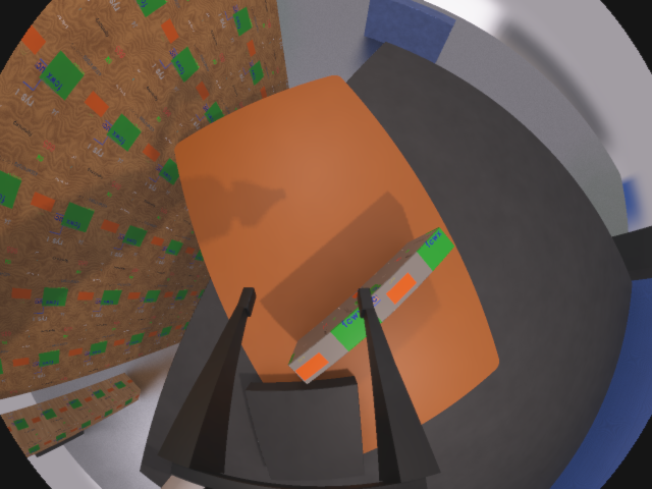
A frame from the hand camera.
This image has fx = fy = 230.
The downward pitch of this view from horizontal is 81°.
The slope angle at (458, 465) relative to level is 0°.
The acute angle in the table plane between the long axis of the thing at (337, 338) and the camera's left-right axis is 41°.
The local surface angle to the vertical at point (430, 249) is 90°.
